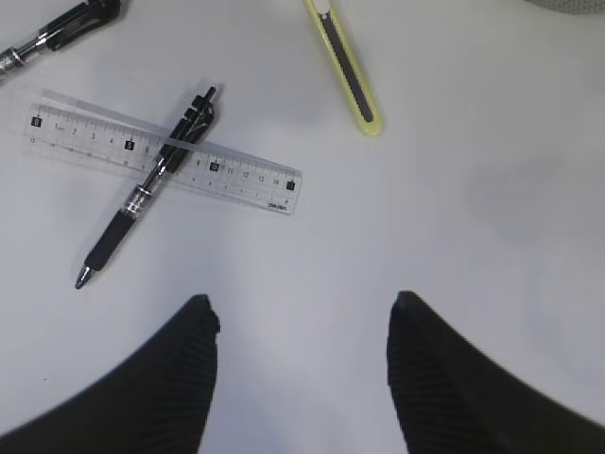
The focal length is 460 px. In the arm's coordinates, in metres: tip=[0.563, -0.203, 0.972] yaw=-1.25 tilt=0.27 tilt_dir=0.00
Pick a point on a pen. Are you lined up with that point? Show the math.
Pen: pixel (28, 51)
Spot straight below the gripper: (270, 201)
Error right in the image ~ -0.139 m
Error up in the image ~ 0.089 m
Image right, in the arm's axes = (cos(yaw), sin(yaw)) = (cos(-1.25), sin(-1.25)) = (0.315, -0.949)
Image up, in the arm's axes = (-sin(yaw), cos(yaw)) = (0.949, 0.315)
Move = error right * image right + error up * image up = -0.139 * (0.315, -0.949) + 0.089 * (0.949, 0.315) = (0.041, 0.160) m
Target = tip + move = (0.563, -0.203) + (0.041, 0.160) = (0.604, -0.043) m
Length of the move = sqrt(0.041**2 + 0.160**2) = 0.165 m
Lined up (within 0.02 m)? 0.165 >= 0.02, so no
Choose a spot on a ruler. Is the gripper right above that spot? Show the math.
Ruler: pixel (63, 134)
Spot straight below the gripper: (270, 201)
Error right in the image ~ -0.118 m
Error up in the image ~ 0.042 m
Image right, in the arm's axes = (cos(yaw), sin(yaw)) = (cos(-1.25), sin(-1.25)) = (0.315, -0.949)
Image up, in the arm's axes = (-sin(yaw), cos(yaw)) = (0.949, 0.315)
Move = error right * image right + error up * image up = -0.118 * (0.315, -0.949) + 0.042 * (0.949, 0.315) = (0.003, 0.125) m
Target = tip + move = (0.563, -0.203) + (0.003, 0.125) = (0.566, -0.078) m
Length of the move = sqrt(0.003**2 + 0.125**2) = 0.125 m
Lined up (within 0.02 m)? 0.125 >= 0.02, so no
